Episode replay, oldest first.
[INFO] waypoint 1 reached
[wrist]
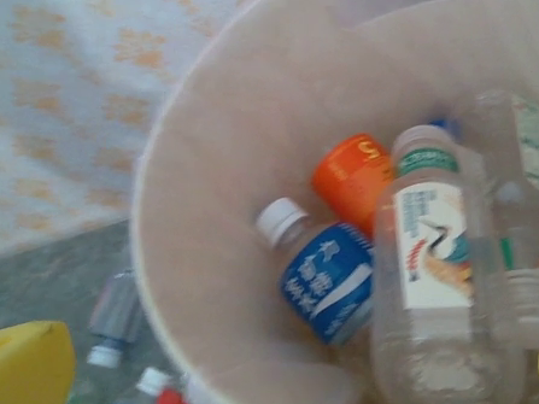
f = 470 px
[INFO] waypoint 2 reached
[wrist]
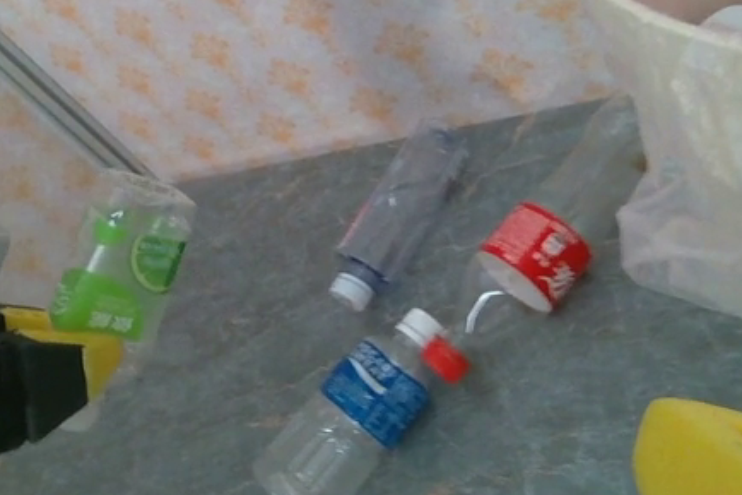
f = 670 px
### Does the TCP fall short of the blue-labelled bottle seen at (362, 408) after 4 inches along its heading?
Yes

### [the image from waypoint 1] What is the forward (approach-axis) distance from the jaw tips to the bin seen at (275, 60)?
The bin seen at (275, 60) is 9.1 inches ahead.

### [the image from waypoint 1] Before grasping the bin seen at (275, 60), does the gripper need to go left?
Yes

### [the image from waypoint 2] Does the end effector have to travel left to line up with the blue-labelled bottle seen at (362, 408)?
No

